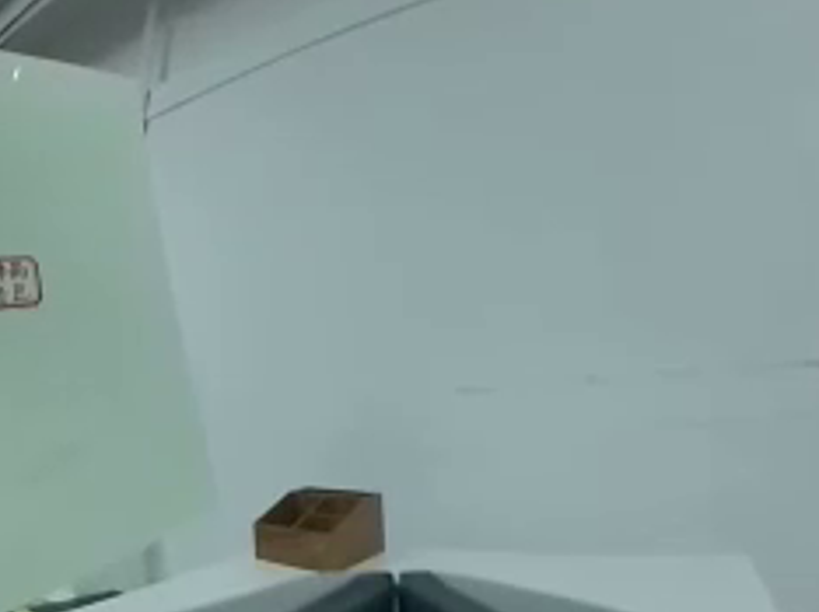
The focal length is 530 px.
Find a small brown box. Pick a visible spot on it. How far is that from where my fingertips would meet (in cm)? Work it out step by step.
Where the fingertips would meet: at (348, 562), depth ≈ 10.7 cm
Small brown box: at (323, 533), depth ≈ 86.6 cm
Ahead = object depth - fingertip depth = 86.6 - 10.7 = 75.9 cm
Right of the fingertips ≈ -9.2 cm
Down from the fingertips ≈ 32.4 cm
Distance = √(ahead² + right² + down²) = √(75.9² + (-9.2)² + 32.4²) = 83.0 cm
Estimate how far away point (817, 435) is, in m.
0.841
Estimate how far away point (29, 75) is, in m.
0.291
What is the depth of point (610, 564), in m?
0.812
